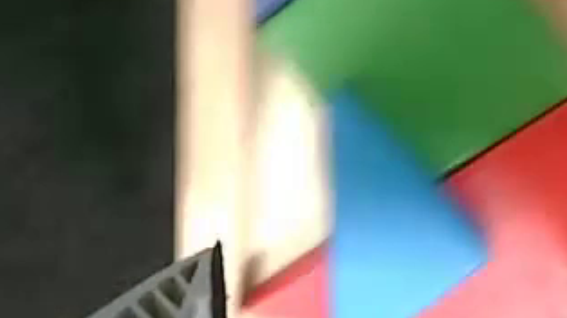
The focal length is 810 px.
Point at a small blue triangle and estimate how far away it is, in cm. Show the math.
Pixel: (407, 243)
Edges: (333, 233), (479, 233)
Size in the image = 479 - 333 = 146 px
Real size ≈ 2.6 cm
Distance from the camera = focal length · real size / size in the image = 810 · 2.6 / 146 = 14.4 cm
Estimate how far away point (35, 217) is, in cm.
17.3
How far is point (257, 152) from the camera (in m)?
0.15
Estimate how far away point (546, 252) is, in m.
0.15
